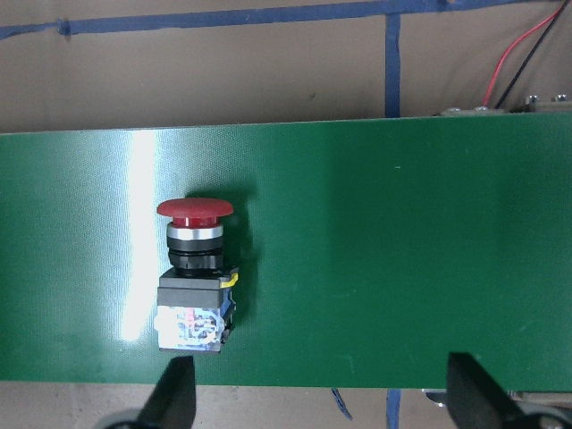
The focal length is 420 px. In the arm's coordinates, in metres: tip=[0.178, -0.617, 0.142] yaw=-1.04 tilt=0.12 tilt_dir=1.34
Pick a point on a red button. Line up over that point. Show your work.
Red button: at (189, 212)
Where the gripper would land: (320, 312)
Gap right in the picture ≈ -0.066 m
Gap up in the picture ≈ 0.058 m
Picture right, in the arm's axes = (cos(yaw), sin(yaw)) = (cos(-1.04), sin(-1.04)) = (0.506, -0.862)
Picture up, in the arm's axes = (-sin(yaw), cos(yaw)) = (0.862, 0.506)
Move = gap right × picture right + gap up × picture up = -0.066 × (0.506, -0.862) + 0.058 × (0.862, 0.506) = (0.017, 0.086) m
Target = tip + move = (0.178, -0.617) + (0.017, 0.086) = (0.195, -0.531) m
Distance to move = √(0.017² + 0.086²) = 0.088 m
Lined up before moving (within 0.02 m)? 0.088 ≥ 0.02, so no
